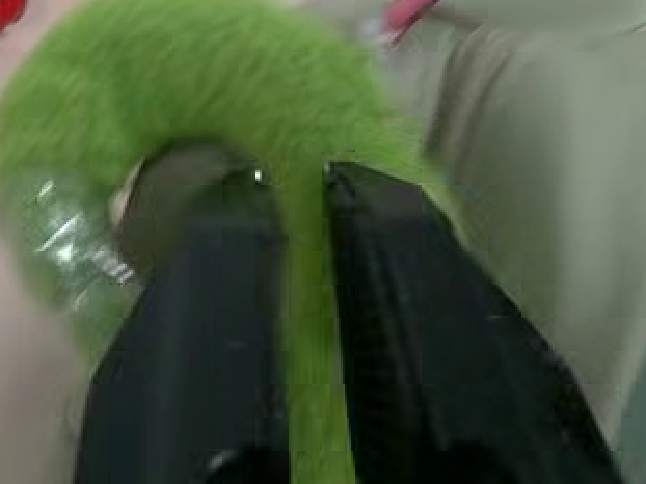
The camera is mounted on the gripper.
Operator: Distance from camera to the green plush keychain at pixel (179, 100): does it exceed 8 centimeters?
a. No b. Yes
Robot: b
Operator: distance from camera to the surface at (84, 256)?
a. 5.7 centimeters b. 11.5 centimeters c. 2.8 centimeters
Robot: b
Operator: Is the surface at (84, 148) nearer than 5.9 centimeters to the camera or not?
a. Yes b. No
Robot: b
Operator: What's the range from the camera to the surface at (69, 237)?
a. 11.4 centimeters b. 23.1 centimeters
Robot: a
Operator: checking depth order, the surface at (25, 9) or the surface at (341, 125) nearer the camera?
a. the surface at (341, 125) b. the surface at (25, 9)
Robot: a
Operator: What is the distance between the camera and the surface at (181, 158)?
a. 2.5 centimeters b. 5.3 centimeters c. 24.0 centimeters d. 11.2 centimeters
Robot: d
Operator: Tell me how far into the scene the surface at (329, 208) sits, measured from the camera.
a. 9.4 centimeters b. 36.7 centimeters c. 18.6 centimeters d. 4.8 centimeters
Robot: a
